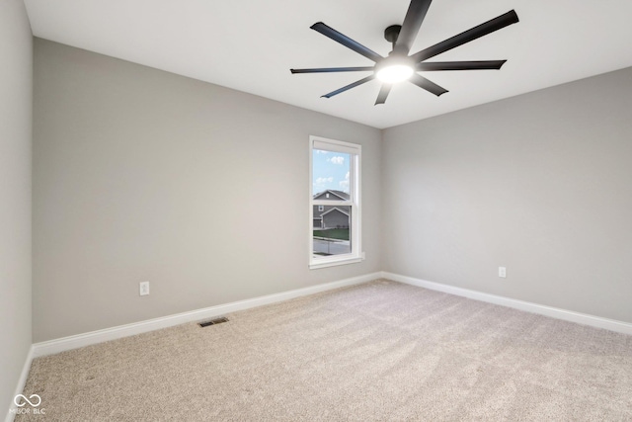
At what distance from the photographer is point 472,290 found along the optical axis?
3.68 metres

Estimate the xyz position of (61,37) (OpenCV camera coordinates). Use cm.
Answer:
(-194, -132, 220)

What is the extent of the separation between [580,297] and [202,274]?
381 cm

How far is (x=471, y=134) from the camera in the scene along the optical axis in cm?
371

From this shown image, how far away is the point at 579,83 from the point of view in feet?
9.48

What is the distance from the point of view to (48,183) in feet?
7.24

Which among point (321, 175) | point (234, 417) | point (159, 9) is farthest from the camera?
point (321, 175)

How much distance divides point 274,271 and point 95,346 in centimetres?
176

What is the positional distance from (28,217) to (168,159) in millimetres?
1090

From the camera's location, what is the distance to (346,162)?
4.42 m

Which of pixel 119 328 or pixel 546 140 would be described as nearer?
pixel 119 328

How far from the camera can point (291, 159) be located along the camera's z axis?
364cm

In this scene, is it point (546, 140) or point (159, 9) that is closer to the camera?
point (159, 9)

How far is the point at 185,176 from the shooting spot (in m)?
2.84

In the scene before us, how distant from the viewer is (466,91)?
126 inches

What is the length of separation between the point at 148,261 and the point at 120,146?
3.41ft

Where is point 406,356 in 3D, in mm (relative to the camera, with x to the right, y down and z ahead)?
(695, 1116, 2219)

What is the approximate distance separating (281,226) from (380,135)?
239cm

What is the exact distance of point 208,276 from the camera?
2988mm

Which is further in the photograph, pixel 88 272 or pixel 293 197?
pixel 293 197

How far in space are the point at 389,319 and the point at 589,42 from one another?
9.40ft

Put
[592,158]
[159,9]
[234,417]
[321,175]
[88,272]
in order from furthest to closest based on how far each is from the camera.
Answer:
[321,175] > [592,158] > [88,272] > [159,9] > [234,417]

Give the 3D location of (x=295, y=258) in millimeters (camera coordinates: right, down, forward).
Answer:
(-258, 605, 3684)
